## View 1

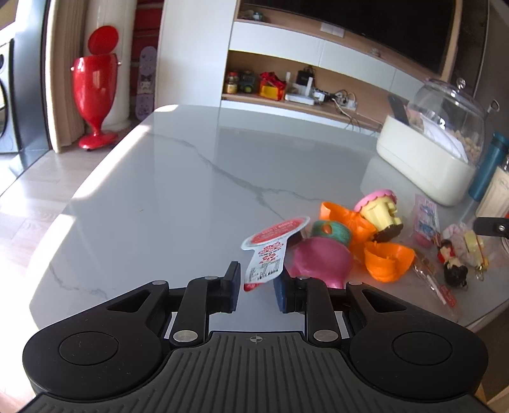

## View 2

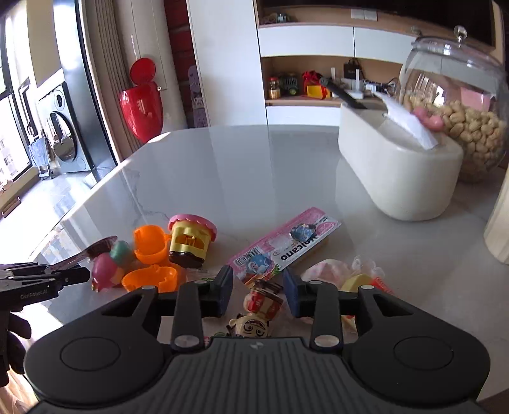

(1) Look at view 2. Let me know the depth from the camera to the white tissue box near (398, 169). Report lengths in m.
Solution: 0.239 m
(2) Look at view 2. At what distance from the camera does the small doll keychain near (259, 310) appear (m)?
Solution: 0.186 m
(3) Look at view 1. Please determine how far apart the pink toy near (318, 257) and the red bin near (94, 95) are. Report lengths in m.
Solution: 1.340 m
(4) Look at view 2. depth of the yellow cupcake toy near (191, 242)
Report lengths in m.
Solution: 0.243 m
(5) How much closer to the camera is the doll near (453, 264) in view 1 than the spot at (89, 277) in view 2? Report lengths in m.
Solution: 0.048 m
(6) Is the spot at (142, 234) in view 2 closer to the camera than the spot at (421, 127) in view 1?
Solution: Yes
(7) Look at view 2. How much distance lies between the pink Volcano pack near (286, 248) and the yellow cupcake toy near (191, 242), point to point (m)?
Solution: 0.099 m
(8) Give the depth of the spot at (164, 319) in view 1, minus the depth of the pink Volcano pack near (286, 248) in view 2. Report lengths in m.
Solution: -0.158 m
